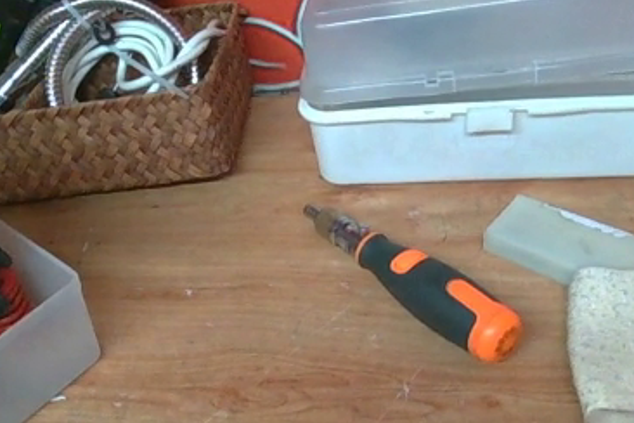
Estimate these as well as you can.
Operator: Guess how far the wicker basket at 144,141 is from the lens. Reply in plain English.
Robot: The wicker basket at 144,141 sits about 523 mm away.
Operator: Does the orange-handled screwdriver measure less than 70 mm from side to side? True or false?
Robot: true
